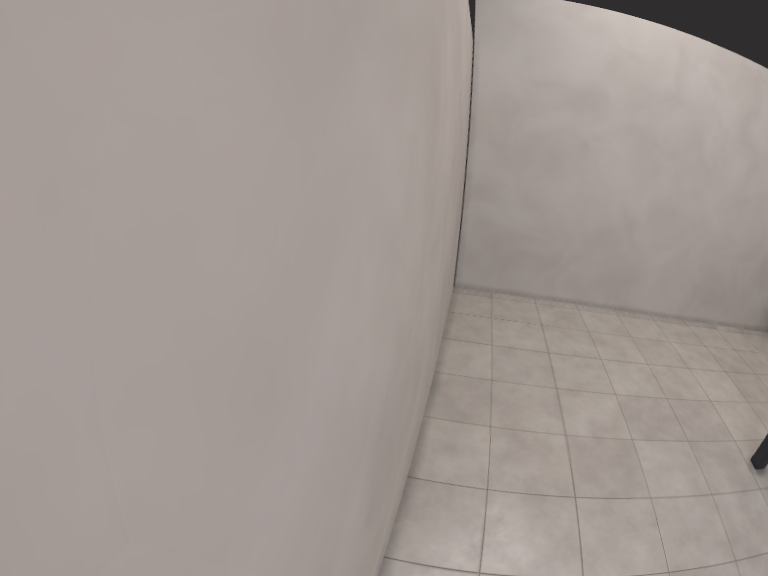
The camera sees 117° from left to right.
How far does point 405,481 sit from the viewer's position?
105.5 centimetres

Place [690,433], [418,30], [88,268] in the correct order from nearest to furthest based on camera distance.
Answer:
[88,268], [418,30], [690,433]

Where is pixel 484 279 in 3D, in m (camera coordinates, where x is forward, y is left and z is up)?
(2.414, -0.664, 0.056)

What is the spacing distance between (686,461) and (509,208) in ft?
5.613

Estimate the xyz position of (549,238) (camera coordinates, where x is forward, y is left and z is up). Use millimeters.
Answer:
(2198, -1046, 313)

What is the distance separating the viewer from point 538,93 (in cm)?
187.6

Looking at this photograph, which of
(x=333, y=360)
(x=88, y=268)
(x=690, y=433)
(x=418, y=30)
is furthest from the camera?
(x=690, y=433)

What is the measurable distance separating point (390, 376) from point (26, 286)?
0.454 m

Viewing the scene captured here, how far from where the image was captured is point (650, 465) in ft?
3.398

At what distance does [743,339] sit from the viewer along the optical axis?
183.1 cm

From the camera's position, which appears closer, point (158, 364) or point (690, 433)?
point (158, 364)

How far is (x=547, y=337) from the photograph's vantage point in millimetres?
1906

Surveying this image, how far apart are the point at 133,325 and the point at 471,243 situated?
2367 mm

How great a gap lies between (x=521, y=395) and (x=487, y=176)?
4.357 ft

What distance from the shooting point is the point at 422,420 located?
1331 mm

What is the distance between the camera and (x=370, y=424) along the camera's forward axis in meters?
0.397

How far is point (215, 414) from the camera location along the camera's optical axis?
120 mm

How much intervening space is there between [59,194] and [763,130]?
317.7 centimetres

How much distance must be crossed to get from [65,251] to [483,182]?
7.588 ft

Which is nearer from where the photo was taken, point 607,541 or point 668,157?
point 607,541

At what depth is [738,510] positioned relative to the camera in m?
0.737

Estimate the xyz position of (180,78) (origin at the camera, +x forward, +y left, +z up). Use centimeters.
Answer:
(8.0, 5.5, 5.7)

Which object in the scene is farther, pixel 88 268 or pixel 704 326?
pixel 704 326
